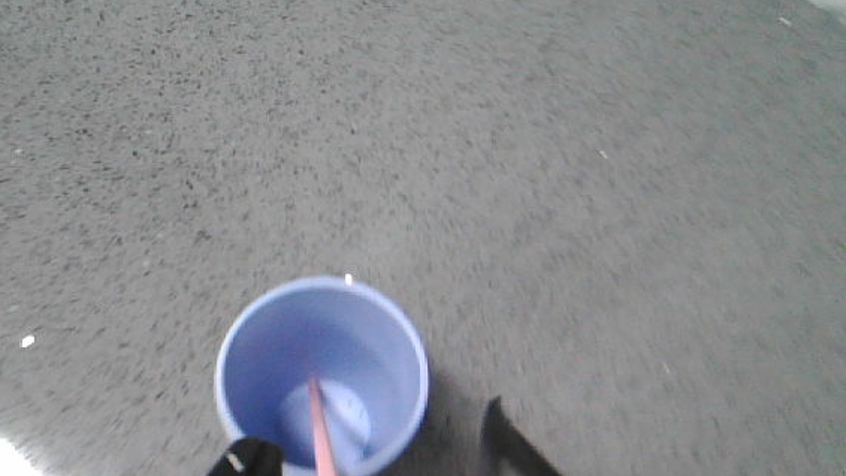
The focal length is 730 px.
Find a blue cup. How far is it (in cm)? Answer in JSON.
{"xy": [332, 331], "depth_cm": 31.4}
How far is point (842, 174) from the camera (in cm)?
45.1
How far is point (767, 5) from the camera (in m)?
0.497
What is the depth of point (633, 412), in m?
0.383
